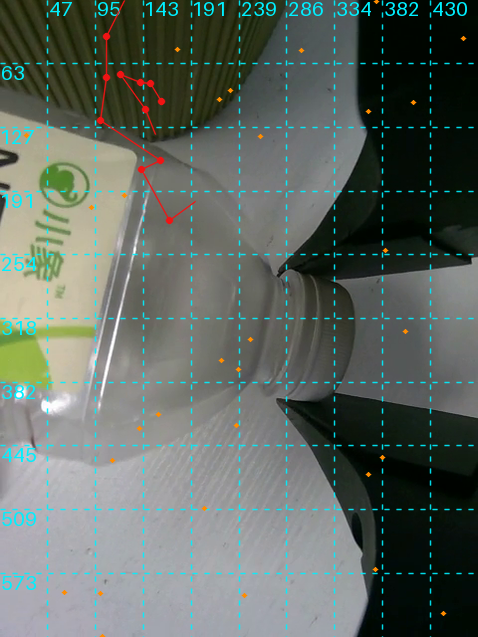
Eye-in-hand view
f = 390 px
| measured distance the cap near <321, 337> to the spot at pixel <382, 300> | 3.1 in. |
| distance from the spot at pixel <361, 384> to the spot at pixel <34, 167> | 5.7 in. |
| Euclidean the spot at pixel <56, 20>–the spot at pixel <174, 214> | 2.3 in. |
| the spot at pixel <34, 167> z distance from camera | 2.9 in. |
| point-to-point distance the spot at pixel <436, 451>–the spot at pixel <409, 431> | 0.5 in. |
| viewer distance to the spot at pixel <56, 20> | 3.7 in. |
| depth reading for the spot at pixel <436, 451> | 3.2 in. |
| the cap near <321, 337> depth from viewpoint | 4.3 in. |
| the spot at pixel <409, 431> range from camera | 3.7 in. |
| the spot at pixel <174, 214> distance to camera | 3.4 in. |
